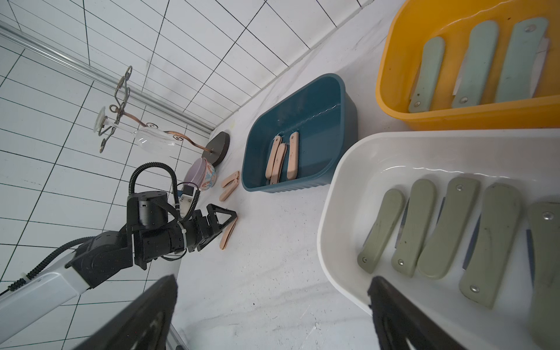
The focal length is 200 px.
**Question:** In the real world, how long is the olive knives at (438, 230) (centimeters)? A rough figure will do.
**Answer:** My estimate is 10 centimeters.

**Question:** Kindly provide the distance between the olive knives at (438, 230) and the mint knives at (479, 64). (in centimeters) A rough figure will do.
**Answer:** Looks like 17 centimeters.

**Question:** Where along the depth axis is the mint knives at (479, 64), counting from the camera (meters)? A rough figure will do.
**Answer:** About 0.21 meters from the camera.

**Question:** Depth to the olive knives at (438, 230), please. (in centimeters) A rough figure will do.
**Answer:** Approximately 20 centimeters.

